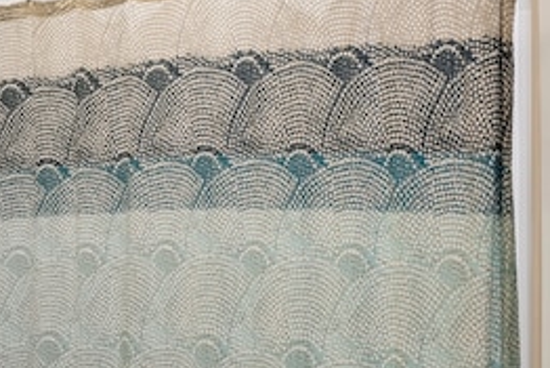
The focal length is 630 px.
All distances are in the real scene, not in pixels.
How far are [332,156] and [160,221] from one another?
1.36 ft

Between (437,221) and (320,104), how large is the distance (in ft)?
1.14

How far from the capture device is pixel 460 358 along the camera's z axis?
1304 millimetres

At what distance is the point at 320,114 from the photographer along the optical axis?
1400mm

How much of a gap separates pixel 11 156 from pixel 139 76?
395 millimetres

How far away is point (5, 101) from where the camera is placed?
1.55m

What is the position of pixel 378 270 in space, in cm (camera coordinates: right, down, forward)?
(21, 18, 135)

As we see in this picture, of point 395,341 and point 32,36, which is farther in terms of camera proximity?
point 32,36

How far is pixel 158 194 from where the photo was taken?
1.45 m

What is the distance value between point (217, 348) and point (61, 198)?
0.53 meters

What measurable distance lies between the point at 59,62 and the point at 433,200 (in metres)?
0.94

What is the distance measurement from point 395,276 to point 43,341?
851 mm

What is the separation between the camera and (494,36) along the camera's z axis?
1.37 meters

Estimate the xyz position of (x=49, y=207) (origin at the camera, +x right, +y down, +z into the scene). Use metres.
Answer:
(-0.57, 0.06, 1.50)

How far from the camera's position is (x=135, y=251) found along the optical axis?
1446mm

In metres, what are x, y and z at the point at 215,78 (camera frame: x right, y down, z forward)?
(-0.14, -0.24, 1.45)

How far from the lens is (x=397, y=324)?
133 cm

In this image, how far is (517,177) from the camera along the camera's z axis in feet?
4.89

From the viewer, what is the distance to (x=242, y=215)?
55.4 inches
